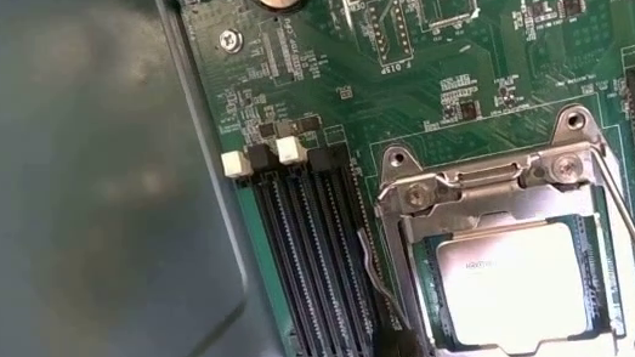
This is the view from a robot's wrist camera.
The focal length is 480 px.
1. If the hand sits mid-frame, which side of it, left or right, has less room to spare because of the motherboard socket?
right
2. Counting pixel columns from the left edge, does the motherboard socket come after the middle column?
yes
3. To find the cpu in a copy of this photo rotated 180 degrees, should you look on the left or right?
left
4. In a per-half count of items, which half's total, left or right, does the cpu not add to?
left
